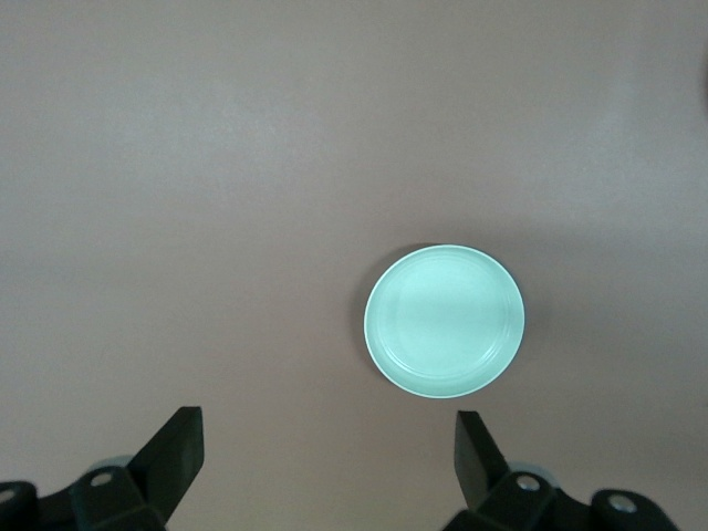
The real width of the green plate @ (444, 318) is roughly 7.8 inches.
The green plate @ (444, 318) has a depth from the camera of 21.8 inches.
